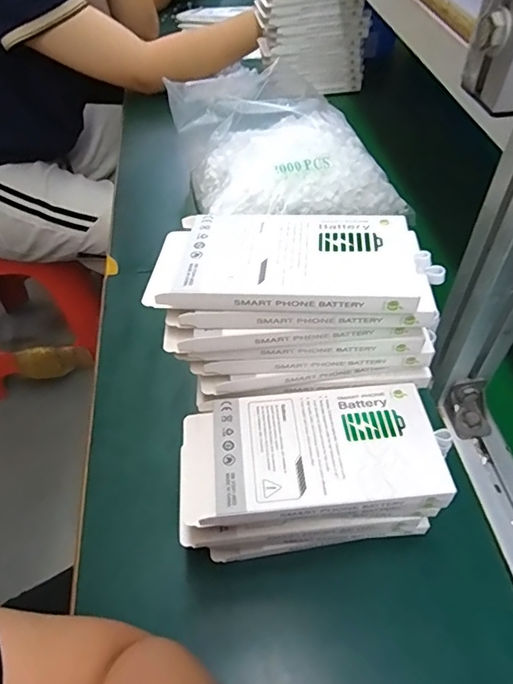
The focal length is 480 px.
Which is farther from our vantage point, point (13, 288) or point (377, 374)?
point (13, 288)

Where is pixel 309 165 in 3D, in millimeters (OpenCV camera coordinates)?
(57, -190, 521)

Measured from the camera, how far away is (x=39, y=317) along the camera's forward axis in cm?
145.6

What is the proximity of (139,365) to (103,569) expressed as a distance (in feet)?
0.590

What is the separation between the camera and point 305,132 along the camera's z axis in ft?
1.766

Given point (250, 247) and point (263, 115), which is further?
point (263, 115)

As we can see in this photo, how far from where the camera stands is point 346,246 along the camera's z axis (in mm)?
282

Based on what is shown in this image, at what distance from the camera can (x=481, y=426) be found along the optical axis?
1.303 ft

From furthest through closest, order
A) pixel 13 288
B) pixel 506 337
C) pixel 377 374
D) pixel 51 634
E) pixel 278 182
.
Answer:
pixel 13 288, pixel 278 182, pixel 506 337, pixel 377 374, pixel 51 634

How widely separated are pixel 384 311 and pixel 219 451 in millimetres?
126

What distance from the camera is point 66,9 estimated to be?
69.1 centimetres

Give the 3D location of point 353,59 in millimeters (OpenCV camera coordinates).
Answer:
(150, -440, 754)

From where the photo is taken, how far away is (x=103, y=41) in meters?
0.734

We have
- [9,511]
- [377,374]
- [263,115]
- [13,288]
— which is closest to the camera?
[377,374]

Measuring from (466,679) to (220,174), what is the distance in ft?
1.620

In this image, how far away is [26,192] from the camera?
0.859 metres

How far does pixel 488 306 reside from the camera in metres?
0.331

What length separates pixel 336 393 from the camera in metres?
0.316

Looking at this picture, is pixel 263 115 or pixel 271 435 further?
pixel 263 115

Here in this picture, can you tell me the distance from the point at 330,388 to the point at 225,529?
111mm

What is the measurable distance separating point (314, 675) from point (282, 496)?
146 mm

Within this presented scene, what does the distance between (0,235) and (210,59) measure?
480 mm

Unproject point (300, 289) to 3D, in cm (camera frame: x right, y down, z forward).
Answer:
(2.3, -2.8, 26.1)
